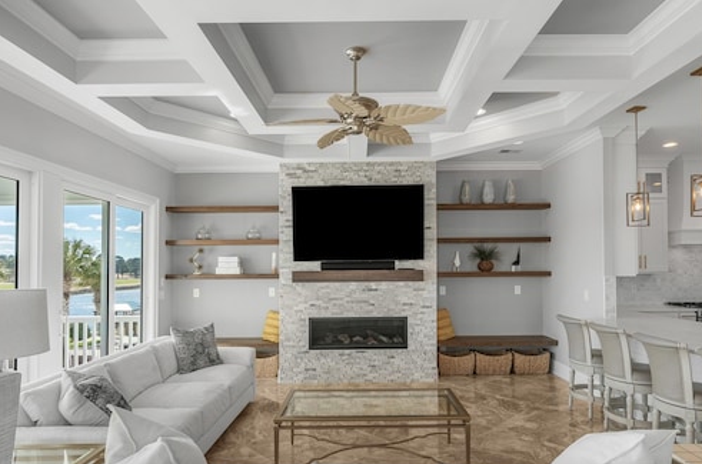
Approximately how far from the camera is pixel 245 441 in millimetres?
3812

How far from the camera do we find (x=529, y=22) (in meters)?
2.51

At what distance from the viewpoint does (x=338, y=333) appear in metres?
5.93

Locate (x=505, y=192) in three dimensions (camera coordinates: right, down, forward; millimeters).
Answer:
(2079, -532, 6560)

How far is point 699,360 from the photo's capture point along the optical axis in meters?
3.66

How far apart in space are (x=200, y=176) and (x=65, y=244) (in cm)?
256

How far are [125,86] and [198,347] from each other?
7.96 ft

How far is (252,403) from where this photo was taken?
4.91m

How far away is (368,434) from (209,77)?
294cm

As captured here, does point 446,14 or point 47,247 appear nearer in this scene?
point 446,14

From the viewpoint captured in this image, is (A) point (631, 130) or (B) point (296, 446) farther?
(A) point (631, 130)

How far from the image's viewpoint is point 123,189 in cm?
514

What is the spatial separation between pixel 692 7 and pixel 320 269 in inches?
168

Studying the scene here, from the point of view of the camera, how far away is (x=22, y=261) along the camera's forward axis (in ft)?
12.2

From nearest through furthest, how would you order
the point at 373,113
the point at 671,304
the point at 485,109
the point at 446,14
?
the point at 446,14, the point at 373,113, the point at 485,109, the point at 671,304

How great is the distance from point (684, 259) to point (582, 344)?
9.90 ft

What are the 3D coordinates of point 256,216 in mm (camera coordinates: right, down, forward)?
(-1259, -203, 6601)

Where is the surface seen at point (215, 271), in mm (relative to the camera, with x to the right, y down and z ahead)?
(-1798, 538, 6517)

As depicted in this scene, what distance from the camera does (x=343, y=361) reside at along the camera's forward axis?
5875 millimetres

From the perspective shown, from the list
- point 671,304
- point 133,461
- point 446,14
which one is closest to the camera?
point 133,461

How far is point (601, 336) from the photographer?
12.7 ft

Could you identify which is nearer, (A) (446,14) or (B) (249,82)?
(A) (446,14)

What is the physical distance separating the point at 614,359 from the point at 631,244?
1564 millimetres
